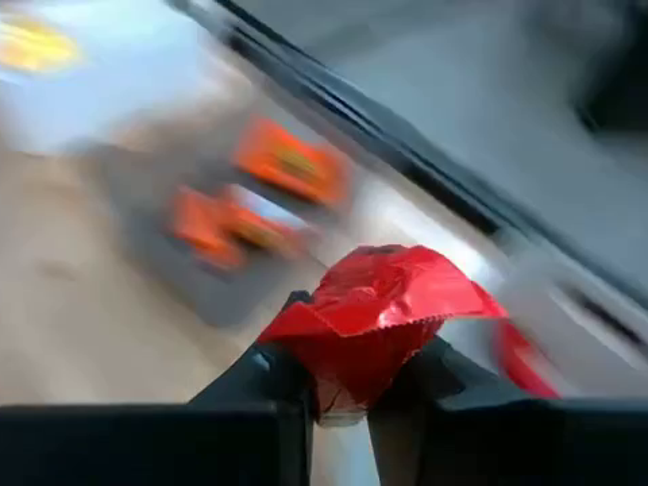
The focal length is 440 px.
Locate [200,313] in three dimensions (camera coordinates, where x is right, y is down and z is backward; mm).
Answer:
(-83, 47, -290)

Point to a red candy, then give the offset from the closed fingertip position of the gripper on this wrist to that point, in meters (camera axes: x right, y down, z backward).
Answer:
(378, 317), offset (0.003, -0.007, 0.043)

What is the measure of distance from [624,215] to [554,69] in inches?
37.58

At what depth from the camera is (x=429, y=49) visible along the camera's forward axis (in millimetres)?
2210

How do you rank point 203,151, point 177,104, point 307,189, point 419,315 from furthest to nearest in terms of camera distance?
1. point 177,104
2. point 203,151
3. point 307,189
4. point 419,315

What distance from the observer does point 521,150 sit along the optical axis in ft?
6.140

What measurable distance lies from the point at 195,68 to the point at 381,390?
38.7 centimetres

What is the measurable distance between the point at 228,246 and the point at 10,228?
156mm

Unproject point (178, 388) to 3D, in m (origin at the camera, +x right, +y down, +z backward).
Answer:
(-0.087, 0.087, -0.260)

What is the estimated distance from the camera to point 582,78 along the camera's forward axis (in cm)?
229.3

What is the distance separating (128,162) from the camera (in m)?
0.355

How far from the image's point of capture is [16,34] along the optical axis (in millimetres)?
359

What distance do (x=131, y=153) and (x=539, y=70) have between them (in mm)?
2414

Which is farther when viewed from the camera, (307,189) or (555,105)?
(555,105)

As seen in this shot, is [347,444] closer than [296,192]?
Yes

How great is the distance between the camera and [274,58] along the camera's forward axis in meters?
0.446

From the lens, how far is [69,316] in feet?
0.894

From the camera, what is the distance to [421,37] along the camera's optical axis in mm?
2258
